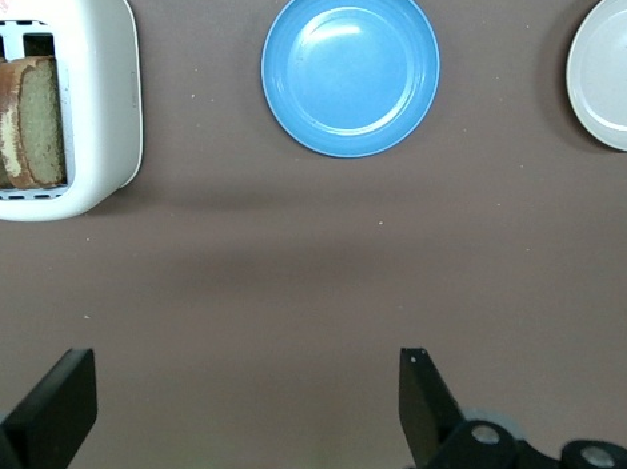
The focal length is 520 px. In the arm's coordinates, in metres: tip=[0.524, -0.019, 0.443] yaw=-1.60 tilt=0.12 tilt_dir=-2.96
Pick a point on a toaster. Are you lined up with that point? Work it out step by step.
Toaster: pixel (12, 8)
Where the gripper would land: (262, 138)
Offset right in the picture ≈ -0.198 m
Offset up in the picture ≈ 0.137 m
Picture right, in the arm's axes = (cos(yaw), sin(yaw)) = (cos(-1.60), sin(-1.60)) = (-0.029, -1.000)
Picture up, in the arm's axes = (-sin(yaw), cos(yaw)) = (1.000, -0.029)
Move = offset right × picture right + offset up × picture up = -0.198 × (-0.029, -1.000) + 0.137 × (1.000, -0.029) = (0.143, 0.194) m
Target = tip + move = (0.524, -0.019) + (0.143, 0.194) = (0.667, 0.175) m
Length of the move = √(0.143² + 0.194²) = 0.241 m
Lined up (within 0.02 m)? 0.241 ≥ 0.02, so no
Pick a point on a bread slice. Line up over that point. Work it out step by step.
Bread slice: pixel (27, 104)
Where the gripper would land: (262, 138)
Offset right in the picture ≈ -0.175 m
Offset up in the picture ≈ 0.063 m
Picture right, in the arm's axes = (cos(yaw), sin(yaw)) = (cos(-1.60), sin(-1.60)) = (-0.029, -1.000)
Picture up, in the arm's axes = (-sin(yaw), cos(yaw)) = (1.000, -0.029)
Move = offset right × picture right + offset up × picture up = -0.175 × (-0.029, -1.000) + 0.063 × (1.000, -0.029) = (0.068, 0.173) m
Target = tip + move = (0.524, -0.019) + (0.068, 0.173) = (0.592, 0.154) m
Length of the move = √(0.068² + 0.173²) = 0.186 m
Lined up before moving (within 0.02 m)? 0.186 ≥ 0.02, so no
